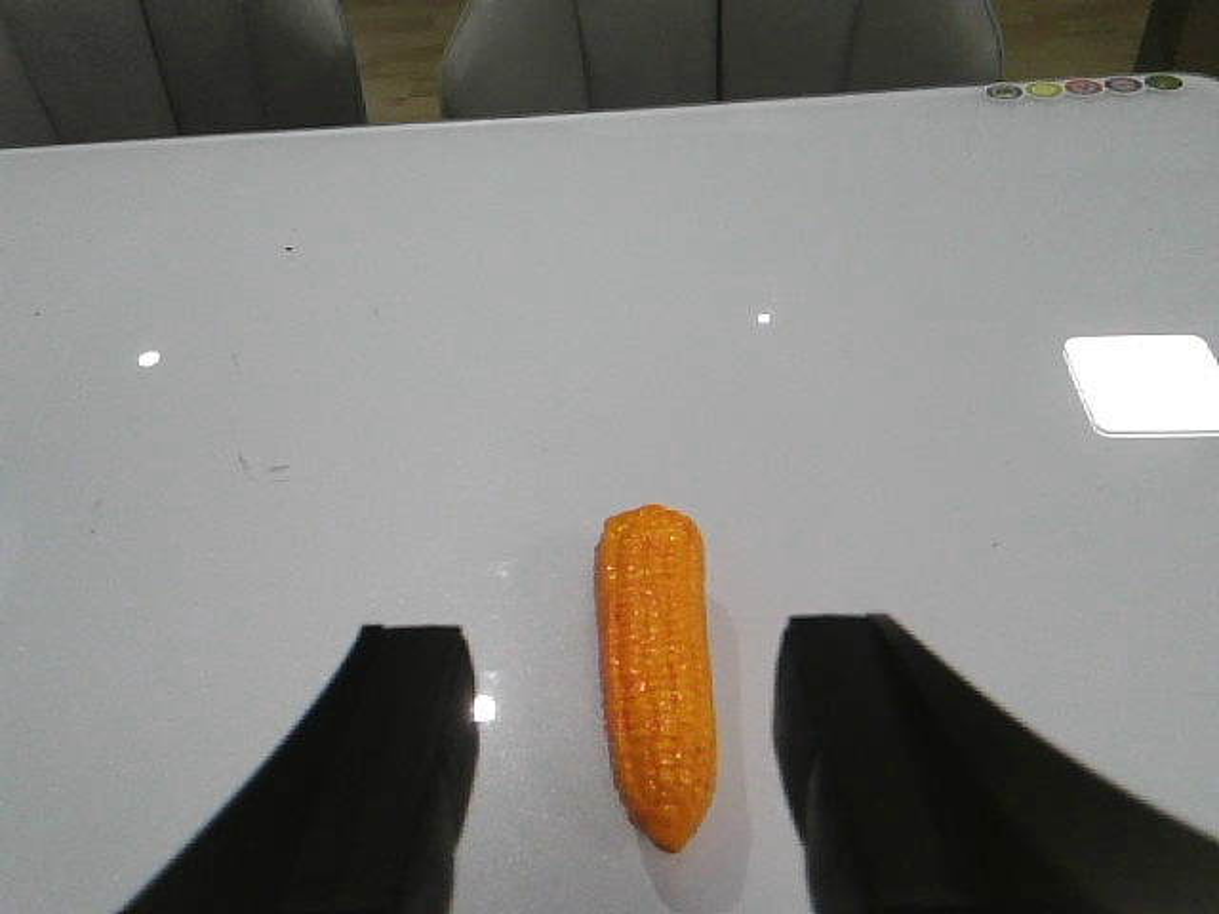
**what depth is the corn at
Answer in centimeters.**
37.4 centimetres.

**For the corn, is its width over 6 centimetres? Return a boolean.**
False

